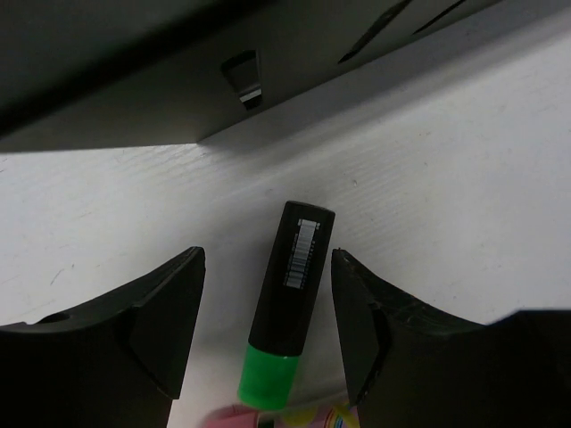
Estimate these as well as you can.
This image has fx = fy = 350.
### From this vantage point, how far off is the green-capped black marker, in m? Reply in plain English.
Close to 0.165 metres.

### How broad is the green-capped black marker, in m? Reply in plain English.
0.027 metres wide.

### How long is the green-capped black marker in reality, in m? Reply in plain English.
Probably 0.105 metres.

